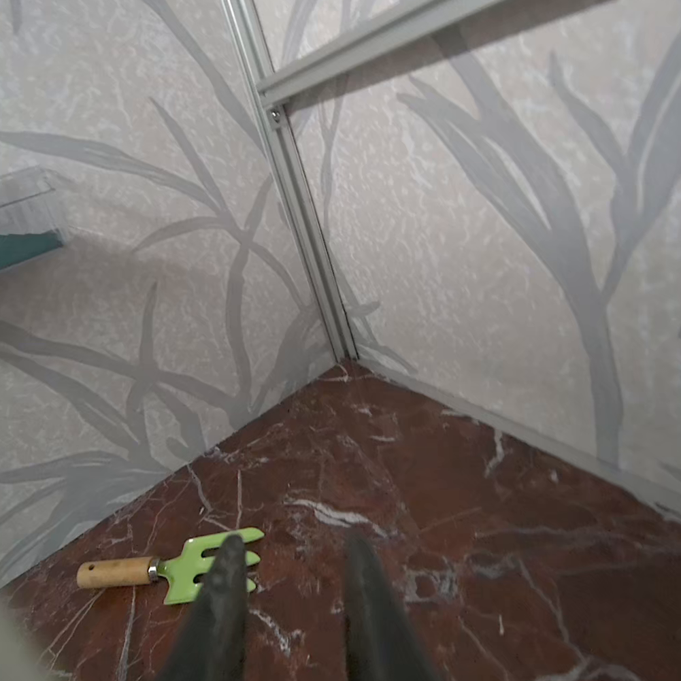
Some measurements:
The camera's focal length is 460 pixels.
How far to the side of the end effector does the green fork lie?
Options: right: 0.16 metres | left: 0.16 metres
left: 0.16 metres

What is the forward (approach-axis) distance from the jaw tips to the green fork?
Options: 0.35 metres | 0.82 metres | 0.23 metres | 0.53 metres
0.23 metres

